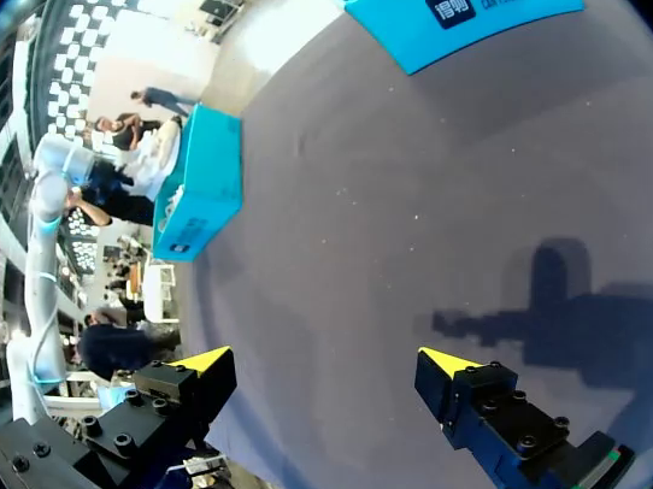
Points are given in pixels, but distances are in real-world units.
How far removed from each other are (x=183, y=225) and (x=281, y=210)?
284 mm

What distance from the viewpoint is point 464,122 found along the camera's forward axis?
0.23 metres

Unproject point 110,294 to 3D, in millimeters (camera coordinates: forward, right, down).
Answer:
(3838, -4590, 969)

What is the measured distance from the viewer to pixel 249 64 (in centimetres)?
293.9

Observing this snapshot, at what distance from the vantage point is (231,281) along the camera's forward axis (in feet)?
1.73

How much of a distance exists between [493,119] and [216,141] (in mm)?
565

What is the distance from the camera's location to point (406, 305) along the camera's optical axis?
258 millimetres

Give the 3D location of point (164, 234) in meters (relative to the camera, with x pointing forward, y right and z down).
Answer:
(0.544, -0.407, -0.032)

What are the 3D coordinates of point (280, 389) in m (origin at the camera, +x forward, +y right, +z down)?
(0.382, -0.081, 0.250)

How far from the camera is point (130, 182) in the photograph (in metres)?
0.53

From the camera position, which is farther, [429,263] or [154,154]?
[154,154]

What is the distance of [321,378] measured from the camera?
12.74 inches

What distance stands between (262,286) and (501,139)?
0.43m

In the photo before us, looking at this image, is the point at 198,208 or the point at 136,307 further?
the point at 136,307

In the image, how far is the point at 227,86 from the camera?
3.40 metres

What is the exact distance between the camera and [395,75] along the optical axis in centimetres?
29.8

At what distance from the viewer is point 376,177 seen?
30.5 cm

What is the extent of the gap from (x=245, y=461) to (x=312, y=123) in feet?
2.62

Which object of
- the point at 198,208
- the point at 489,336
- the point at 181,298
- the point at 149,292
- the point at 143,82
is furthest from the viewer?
the point at 143,82

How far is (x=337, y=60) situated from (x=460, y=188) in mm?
348

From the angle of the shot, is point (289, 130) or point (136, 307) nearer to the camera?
point (289, 130)

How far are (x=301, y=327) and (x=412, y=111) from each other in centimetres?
33.7

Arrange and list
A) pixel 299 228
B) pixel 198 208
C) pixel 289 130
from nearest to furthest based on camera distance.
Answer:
pixel 299 228, pixel 289 130, pixel 198 208
